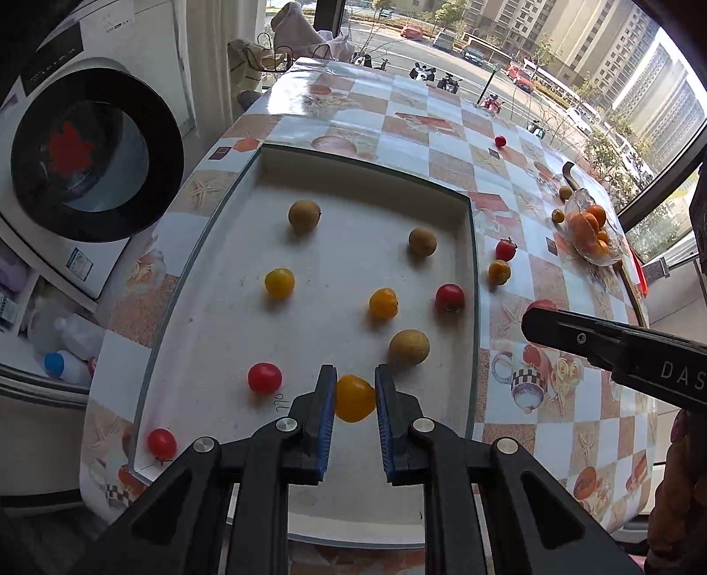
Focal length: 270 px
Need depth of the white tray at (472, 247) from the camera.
Approximately 21.6 centimetres.
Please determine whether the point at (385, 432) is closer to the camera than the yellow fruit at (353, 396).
yes
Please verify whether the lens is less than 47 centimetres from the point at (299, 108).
yes
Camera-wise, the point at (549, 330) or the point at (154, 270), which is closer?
Closer: the point at (549, 330)
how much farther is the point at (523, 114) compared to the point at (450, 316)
About 231.3 centimetres.
